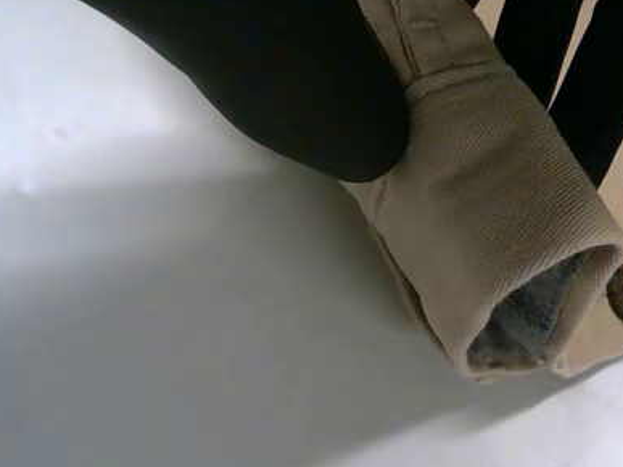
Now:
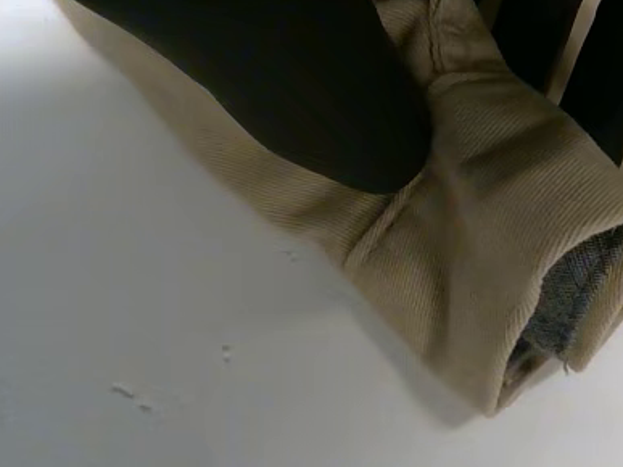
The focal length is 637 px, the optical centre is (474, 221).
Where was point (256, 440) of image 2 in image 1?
out of view
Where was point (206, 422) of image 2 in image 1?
out of view
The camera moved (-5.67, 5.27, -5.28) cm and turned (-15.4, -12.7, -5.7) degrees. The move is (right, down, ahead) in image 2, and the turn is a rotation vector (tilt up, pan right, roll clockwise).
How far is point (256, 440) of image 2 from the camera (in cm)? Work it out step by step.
In image 1: out of view, so can't triangulate
Depth by eye ≈ 11.2 cm
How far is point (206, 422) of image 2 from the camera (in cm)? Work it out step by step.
In image 1: out of view, so can't triangulate
Depth by eye ≈ 11.0 cm
